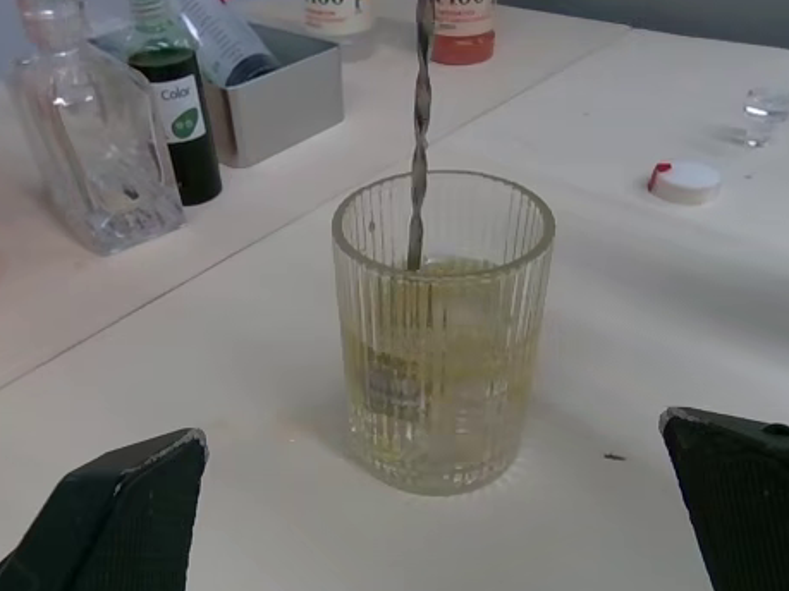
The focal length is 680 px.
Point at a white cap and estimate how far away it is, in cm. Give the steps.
Location: (685, 181)
Endpoints: (648, 182), (721, 182)
Span in pixels = 721 - 648 = 73 px
Actual span ≈ 4.0 cm
Distance from the camera = focal length * actual span / span in pixels = 680 * 4.0 / 73 = 37.3 cm
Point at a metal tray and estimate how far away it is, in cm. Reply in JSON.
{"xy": [272, 98], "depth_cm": 44.4}
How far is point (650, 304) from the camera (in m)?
0.324
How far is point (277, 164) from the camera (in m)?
0.456
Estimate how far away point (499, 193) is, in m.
0.229
